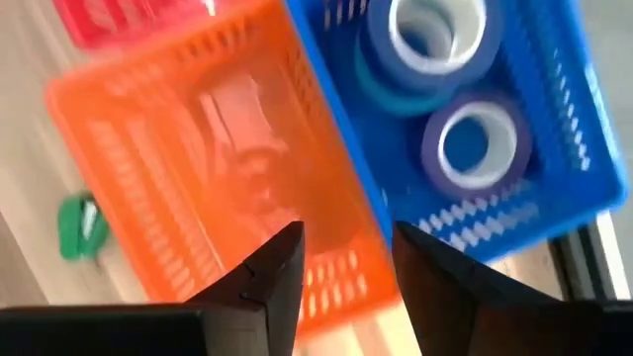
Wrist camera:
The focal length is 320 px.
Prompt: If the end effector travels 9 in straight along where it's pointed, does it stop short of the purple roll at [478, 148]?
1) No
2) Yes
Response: 1

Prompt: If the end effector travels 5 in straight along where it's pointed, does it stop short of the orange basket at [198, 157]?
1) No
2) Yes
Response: 1

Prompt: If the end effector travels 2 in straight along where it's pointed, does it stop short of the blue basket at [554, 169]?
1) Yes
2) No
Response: 1

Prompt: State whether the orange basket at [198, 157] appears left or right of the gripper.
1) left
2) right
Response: 1

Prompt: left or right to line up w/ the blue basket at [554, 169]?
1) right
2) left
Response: 1

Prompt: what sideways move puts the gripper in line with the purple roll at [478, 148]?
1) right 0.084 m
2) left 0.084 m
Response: 1

